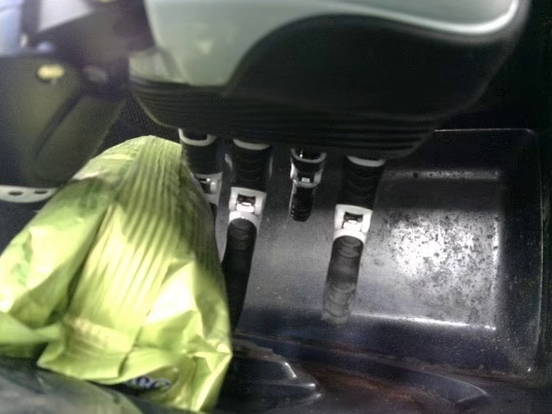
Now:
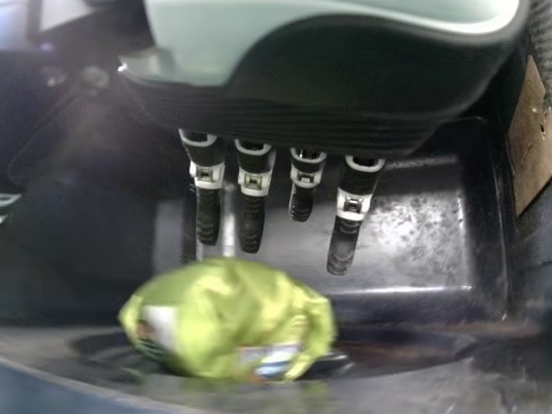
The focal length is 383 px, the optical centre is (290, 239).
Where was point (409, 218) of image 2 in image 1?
[436, 238]
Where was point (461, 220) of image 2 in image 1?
[496, 248]
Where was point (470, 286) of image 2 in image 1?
[495, 327]
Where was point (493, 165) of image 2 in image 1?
[541, 186]
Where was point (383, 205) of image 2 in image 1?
[408, 219]
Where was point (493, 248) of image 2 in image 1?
[529, 285]
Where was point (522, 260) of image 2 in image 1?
out of view
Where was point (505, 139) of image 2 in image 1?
out of view
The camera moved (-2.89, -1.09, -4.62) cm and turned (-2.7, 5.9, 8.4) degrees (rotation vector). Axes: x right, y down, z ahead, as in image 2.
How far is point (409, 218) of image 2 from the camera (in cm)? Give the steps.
Match in image 1: (436, 238)
Lens distortion: too large to triangulate
Depth ≈ 35.6 cm
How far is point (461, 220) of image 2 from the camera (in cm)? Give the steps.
Match in image 1: (496, 248)
Lens distortion: too large to triangulate
Depth ≈ 33.6 cm
